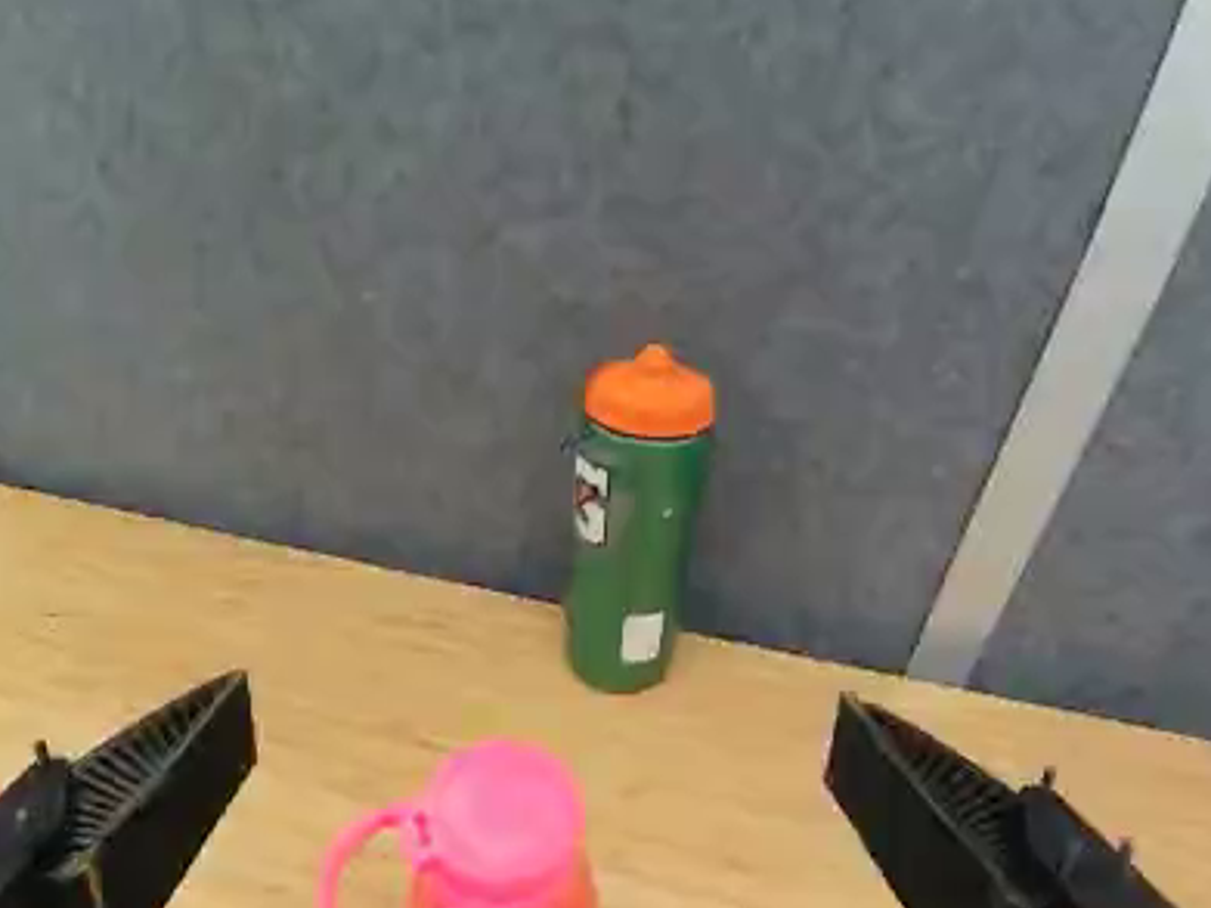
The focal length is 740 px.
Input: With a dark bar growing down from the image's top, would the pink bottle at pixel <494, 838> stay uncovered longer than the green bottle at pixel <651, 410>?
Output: Yes.
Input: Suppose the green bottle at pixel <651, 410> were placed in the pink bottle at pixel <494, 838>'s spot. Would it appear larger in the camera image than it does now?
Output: Yes.
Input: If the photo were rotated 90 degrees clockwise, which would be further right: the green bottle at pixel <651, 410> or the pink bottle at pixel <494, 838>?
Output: The green bottle.
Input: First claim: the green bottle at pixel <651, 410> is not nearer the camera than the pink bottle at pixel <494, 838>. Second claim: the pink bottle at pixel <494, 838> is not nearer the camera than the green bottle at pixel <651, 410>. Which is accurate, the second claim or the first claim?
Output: The first claim.
